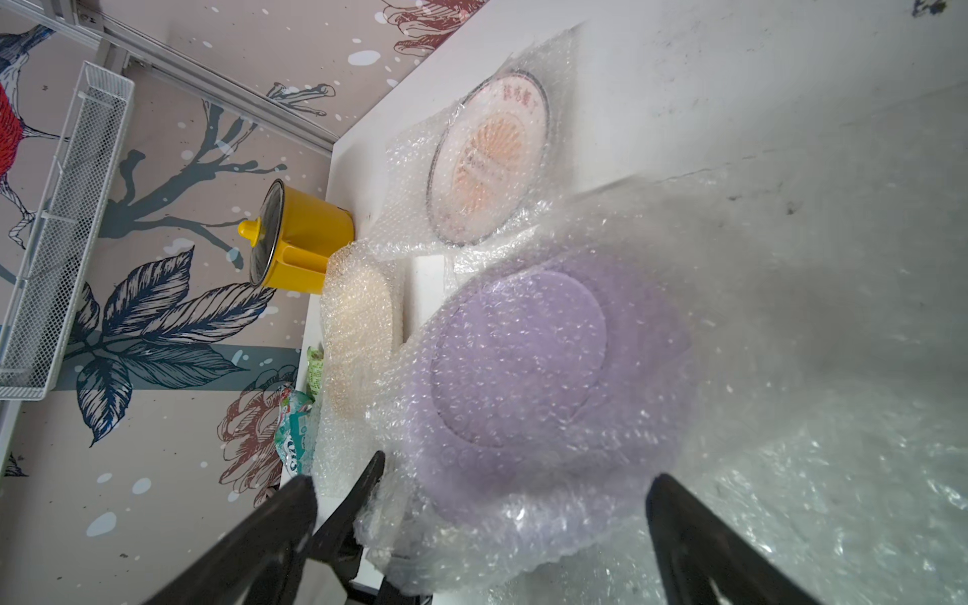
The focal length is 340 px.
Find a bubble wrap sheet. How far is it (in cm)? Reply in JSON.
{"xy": [479, 165], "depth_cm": 37.6}
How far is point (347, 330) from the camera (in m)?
0.481
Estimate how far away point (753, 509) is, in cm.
17.9
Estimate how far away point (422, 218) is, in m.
0.410
